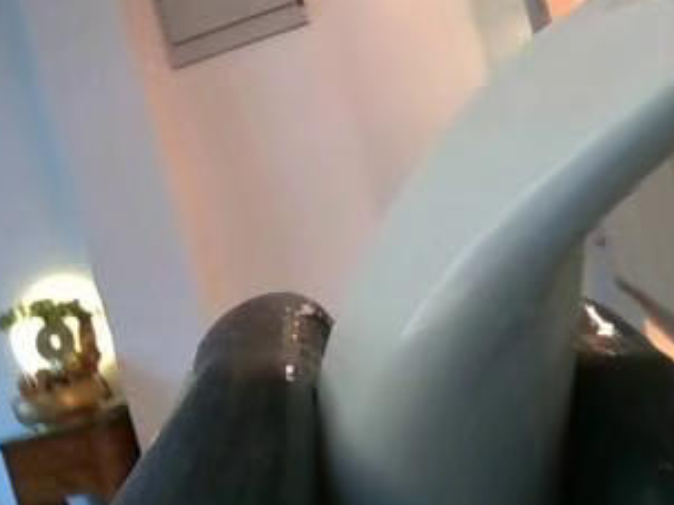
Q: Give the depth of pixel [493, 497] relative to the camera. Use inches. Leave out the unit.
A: 2.5
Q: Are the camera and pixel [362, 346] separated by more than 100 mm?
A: no
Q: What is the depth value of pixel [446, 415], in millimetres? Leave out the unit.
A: 61
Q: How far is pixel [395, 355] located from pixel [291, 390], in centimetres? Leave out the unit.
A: 1.0
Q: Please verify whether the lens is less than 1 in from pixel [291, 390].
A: no
